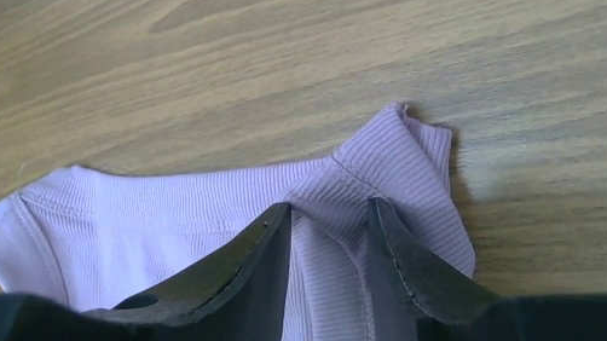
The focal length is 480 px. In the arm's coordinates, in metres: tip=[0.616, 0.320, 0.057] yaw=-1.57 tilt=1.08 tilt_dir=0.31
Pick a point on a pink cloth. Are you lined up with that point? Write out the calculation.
Pink cloth: pixel (85, 238)
Where the gripper would land if it went straight down: (342, 213)
Offset right in the picture ≈ -0.140 m
Offset up in the picture ≈ -0.011 m
Picture right, in the arm's axes = (cos(yaw), sin(yaw)) = (cos(-1.57), sin(-1.57)) = (0.001, -1.000)
Picture up, in the arm's axes = (-sin(yaw), cos(yaw)) = (1.000, 0.001)
Move = offset right × picture right + offset up × picture up = -0.140 × (0.001, -1.000) + (-0.011) × (1.000, 0.001) = (-0.011, 0.140) m
Goal = tip + move = (0.616, 0.320) + (-0.011, 0.140) = (0.605, 0.460) m
Distance to move = √((-0.011)² + 0.140²) = 0.140 m
Lined up (within 0.02 m)? 0.140 ≥ 0.02, so no
